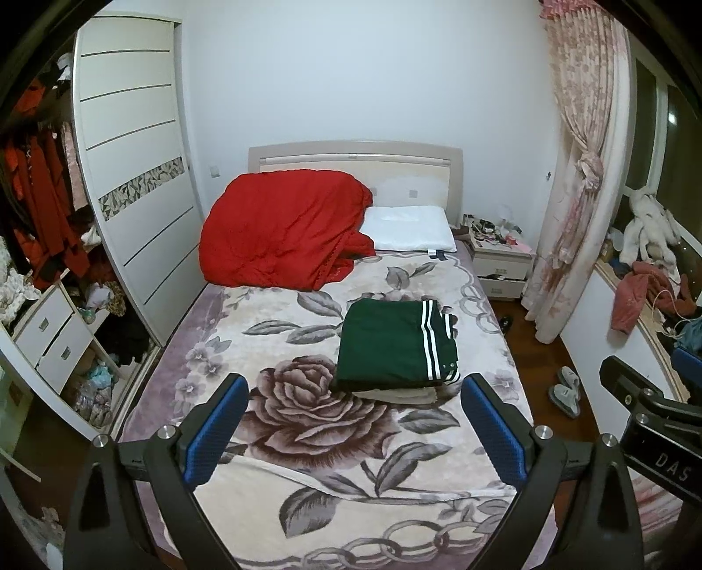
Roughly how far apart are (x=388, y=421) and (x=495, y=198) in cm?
165.2

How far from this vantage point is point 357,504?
0.51 m

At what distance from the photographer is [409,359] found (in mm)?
735

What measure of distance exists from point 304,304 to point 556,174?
1.82 metres

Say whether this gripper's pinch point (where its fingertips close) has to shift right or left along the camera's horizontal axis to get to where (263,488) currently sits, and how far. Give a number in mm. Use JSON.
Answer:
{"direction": "left", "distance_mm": 229}

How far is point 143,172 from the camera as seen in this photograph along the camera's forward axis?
113.1 cm

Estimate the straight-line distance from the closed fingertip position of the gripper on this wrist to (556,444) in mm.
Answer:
99

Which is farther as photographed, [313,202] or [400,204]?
[400,204]

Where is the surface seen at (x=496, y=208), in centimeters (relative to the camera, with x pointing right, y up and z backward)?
(102.2, 63.4, -166.4)

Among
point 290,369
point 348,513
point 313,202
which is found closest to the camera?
point 348,513

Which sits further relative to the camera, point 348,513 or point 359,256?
point 359,256

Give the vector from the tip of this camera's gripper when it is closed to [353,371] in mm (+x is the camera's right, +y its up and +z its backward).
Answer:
(-2, -169, -589)

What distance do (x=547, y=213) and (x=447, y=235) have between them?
0.89 m

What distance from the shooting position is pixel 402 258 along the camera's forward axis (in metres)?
1.37

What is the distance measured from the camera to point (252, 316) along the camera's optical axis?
1.05 metres

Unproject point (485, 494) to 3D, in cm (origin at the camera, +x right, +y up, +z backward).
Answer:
(34.2, -51.6, -49.8)

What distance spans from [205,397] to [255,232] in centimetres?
81.3

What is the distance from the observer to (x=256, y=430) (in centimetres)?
65.9

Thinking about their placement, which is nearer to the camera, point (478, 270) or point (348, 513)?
point (348, 513)

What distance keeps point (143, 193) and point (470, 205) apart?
216.5cm

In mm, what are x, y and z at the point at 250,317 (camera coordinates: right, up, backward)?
(-423, -84, -1041)

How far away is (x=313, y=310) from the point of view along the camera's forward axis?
3.513ft

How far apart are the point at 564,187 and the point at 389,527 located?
6.219 ft

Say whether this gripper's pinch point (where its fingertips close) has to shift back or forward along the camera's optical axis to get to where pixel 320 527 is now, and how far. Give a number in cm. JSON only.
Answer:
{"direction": "forward", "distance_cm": 32.6}

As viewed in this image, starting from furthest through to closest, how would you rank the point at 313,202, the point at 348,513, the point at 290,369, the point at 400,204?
1. the point at 400,204
2. the point at 313,202
3. the point at 290,369
4. the point at 348,513

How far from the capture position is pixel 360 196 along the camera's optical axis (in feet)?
4.79

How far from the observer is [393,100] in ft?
4.29
